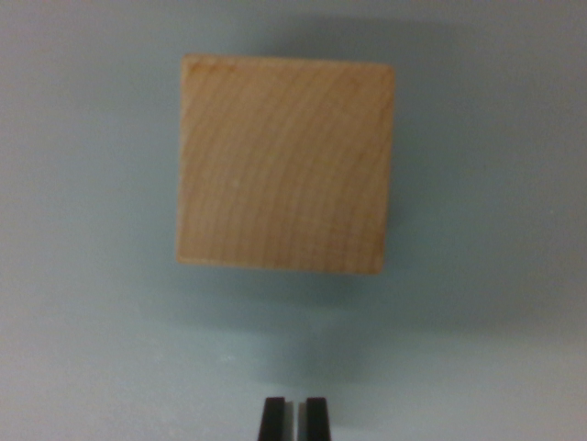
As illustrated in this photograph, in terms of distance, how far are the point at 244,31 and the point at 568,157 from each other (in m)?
0.097

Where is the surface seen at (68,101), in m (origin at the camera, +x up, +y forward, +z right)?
(0.035, 0.156, -0.063)

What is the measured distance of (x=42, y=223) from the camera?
159 millimetres

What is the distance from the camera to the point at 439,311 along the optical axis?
0.162m

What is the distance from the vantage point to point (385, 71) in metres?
0.115

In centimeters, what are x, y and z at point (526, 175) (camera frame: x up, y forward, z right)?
(1.4, 15.9, 6.4)

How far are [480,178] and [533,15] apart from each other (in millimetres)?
46

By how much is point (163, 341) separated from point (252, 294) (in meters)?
0.029

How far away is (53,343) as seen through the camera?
0.162 meters

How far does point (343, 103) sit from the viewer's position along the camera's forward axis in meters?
0.115

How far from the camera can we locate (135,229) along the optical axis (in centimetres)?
15.9

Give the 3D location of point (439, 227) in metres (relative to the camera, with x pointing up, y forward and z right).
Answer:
(0.000, 0.160, 0.041)

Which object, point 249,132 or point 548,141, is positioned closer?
point 249,132

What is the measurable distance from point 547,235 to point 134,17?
0.130m

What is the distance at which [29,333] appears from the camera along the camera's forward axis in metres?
0.162

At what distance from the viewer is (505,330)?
0.533 ft

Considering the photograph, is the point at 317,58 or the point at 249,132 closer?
the point at 249,132

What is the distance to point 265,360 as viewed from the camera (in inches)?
6.41

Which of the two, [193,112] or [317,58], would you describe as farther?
[317,58]

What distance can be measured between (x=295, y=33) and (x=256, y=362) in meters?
0.093
